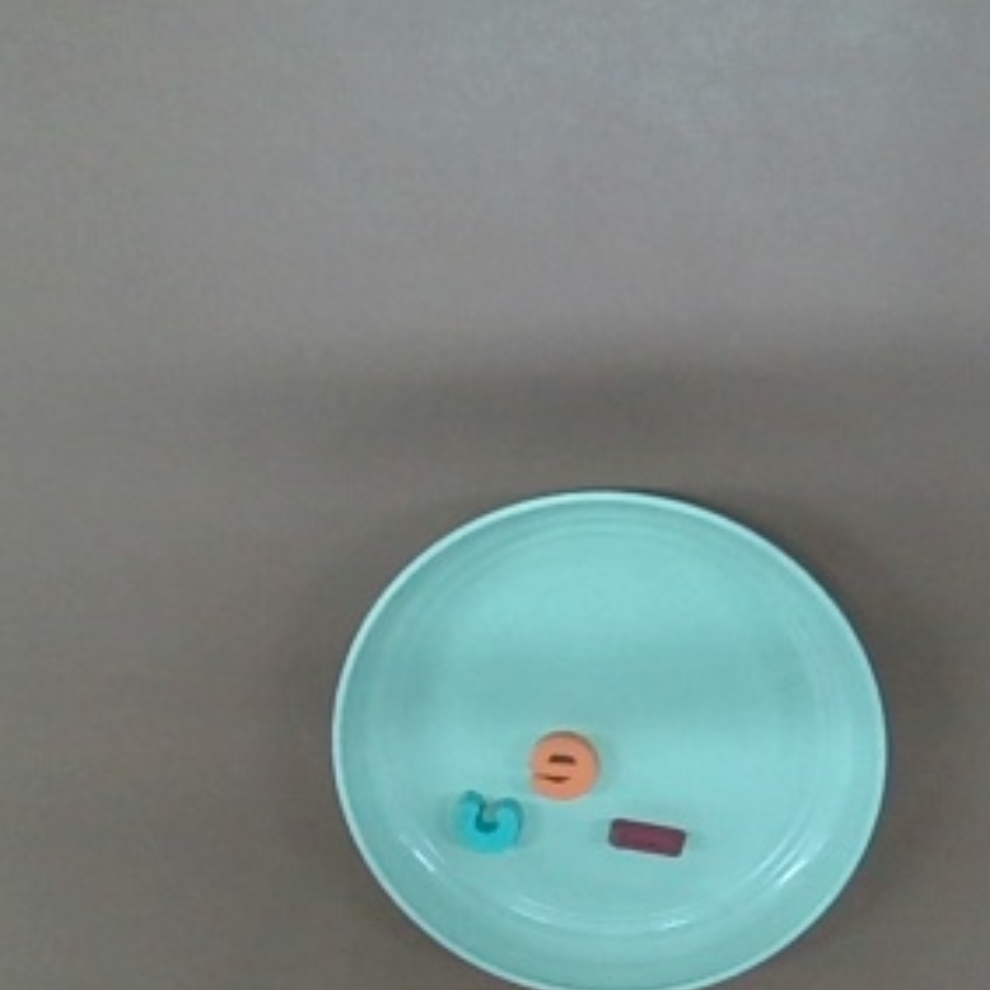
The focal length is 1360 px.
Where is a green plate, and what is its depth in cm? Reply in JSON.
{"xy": [624, 620], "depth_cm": 48.7}
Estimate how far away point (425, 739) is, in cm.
50.6
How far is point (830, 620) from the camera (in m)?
0.464
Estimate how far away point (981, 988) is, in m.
0.531
